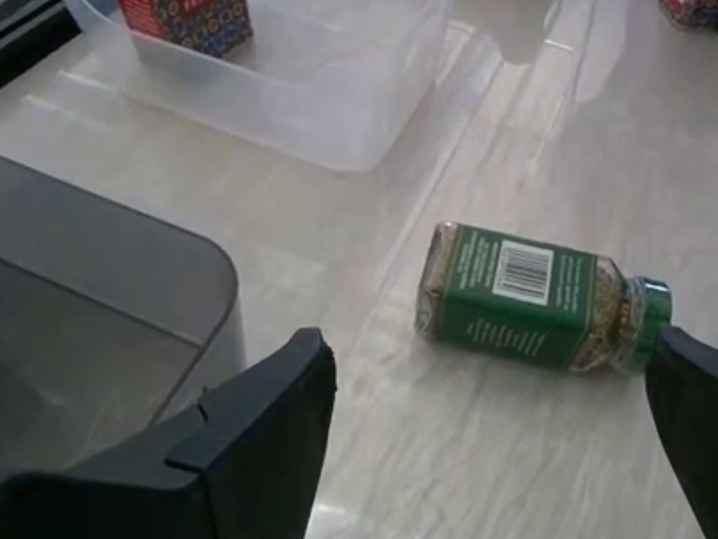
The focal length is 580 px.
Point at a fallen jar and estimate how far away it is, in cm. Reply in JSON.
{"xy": [538, 296], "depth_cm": 24.2}
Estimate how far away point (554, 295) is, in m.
0.24
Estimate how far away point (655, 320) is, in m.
0.24
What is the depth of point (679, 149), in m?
0.36
